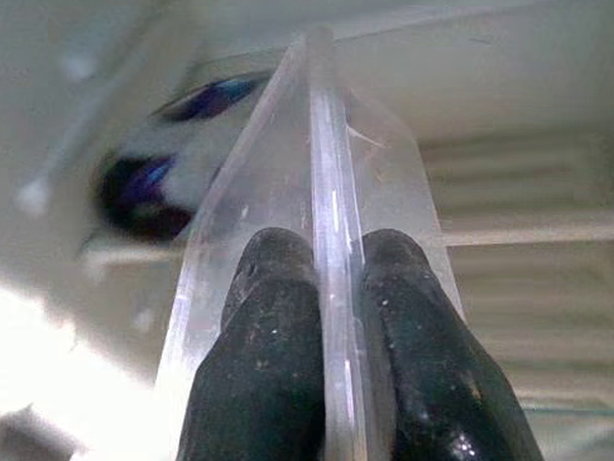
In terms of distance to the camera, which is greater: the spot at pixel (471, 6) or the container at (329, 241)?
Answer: The spot at pixel (471, 6).
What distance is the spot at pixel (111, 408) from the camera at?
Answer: About 32.7 cm.
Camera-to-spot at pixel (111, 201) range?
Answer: About 28.9 cm.
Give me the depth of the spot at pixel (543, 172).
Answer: About 42.7 cm.
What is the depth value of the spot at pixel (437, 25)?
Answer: About 37.8 cm.
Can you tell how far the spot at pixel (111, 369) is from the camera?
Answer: About 32.7 cm.
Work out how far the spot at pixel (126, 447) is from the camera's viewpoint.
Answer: About 34.2 cm.
